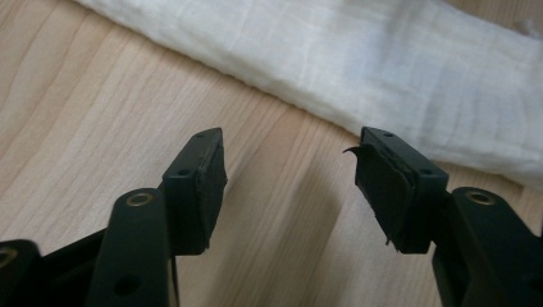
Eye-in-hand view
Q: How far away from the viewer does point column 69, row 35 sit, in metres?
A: 0.130 m
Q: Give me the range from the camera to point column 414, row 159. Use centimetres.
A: 7.7 cm
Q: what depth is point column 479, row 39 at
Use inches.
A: 6.0 in
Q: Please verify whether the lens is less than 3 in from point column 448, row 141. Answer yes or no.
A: no
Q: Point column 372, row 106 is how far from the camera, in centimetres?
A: 13.2 cm
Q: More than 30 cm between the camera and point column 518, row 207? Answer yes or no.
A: no
